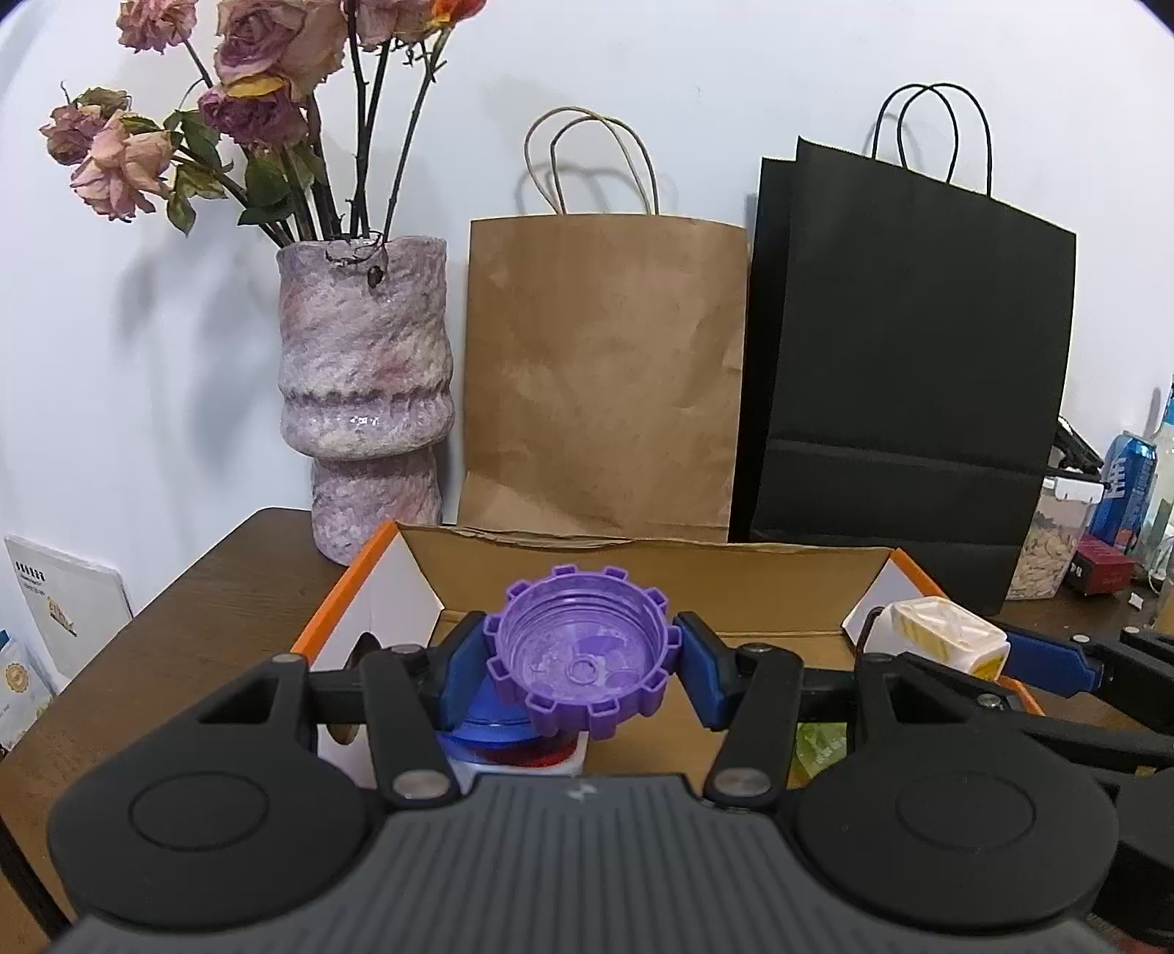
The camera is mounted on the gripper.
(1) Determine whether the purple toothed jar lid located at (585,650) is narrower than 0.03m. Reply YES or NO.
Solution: NO
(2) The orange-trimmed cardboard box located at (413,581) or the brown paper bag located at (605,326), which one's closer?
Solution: orange-trimmed cardboard box
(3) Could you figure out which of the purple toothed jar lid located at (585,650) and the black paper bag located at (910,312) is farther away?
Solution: black paper bag
